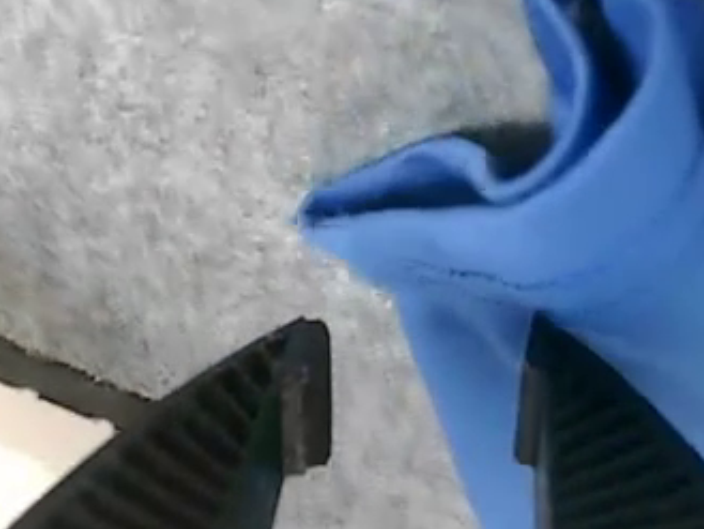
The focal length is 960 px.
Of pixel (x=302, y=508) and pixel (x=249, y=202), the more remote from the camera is pixel (x=302, y=508).
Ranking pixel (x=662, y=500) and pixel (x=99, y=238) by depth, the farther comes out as pixel (x=99, y=238).
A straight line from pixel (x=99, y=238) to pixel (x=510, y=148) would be 7.0 cm long.
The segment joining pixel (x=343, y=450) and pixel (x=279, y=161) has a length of 6.9 cm.
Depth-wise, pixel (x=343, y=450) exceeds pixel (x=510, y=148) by 5.6 cm.
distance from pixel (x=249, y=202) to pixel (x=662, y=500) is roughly 7.7 cm
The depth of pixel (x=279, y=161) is 14.1 cm.
